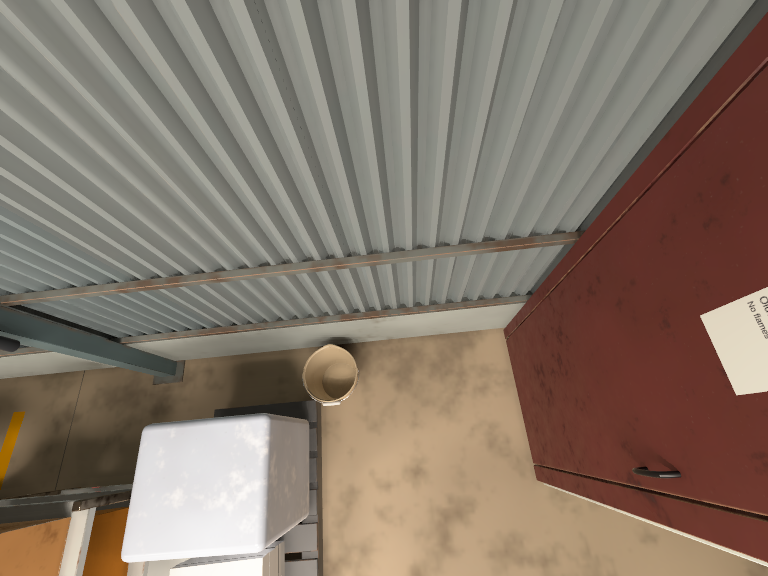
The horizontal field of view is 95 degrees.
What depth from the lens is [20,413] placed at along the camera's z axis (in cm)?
210.1

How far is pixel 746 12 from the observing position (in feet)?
1.929

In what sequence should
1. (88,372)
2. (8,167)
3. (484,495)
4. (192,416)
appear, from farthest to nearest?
(88,372), (192,416), (484,495), (8,167)

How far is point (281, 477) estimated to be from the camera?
1373mm

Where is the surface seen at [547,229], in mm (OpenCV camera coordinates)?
(523, -187, 1132)

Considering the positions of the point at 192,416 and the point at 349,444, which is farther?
the point at 192,416

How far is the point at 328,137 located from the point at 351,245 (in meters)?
0.491

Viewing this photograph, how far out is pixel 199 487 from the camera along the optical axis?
4.066 ft

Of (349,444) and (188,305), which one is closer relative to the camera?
(188,305)

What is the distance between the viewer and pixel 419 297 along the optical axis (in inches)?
65.89

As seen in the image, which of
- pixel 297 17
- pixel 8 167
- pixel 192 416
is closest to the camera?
pixel 297 17

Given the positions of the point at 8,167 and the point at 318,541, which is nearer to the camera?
the point at 8,167

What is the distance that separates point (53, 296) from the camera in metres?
1.209

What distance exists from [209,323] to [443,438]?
52.06 inches

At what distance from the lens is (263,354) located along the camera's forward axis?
212.3 centimetres

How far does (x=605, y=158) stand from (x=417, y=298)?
0.964 meters

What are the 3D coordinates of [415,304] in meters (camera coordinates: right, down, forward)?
(0.154, 0.080, 1.724)

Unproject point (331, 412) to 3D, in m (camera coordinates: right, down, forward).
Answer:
(-0.291, 0.691, 1.963)

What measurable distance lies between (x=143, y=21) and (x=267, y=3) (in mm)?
176

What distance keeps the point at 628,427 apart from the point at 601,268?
17.23 inches

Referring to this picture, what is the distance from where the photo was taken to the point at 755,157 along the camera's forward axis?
1.820 feet

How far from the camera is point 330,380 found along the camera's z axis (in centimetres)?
202.8

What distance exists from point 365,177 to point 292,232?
326 mm
